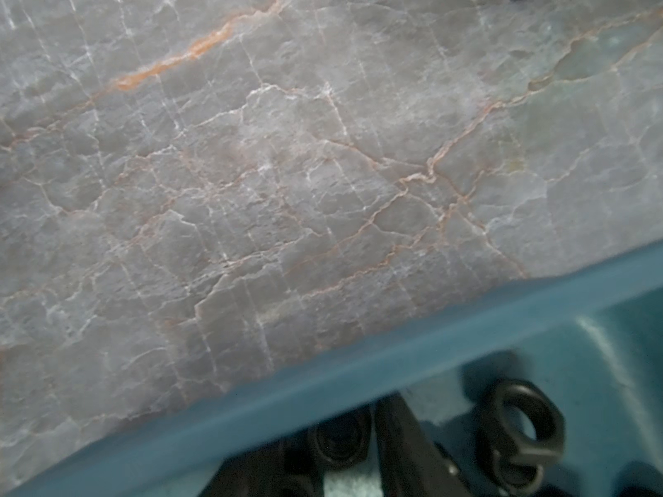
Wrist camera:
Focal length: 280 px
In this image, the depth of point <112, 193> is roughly 4.4 inches.
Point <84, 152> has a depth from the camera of 4.5 inches.
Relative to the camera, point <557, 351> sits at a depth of 4.2 inches.
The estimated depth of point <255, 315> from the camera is 4.3 inches.
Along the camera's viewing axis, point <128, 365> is 4.2 inches out.
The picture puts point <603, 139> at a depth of 4.6 inches.
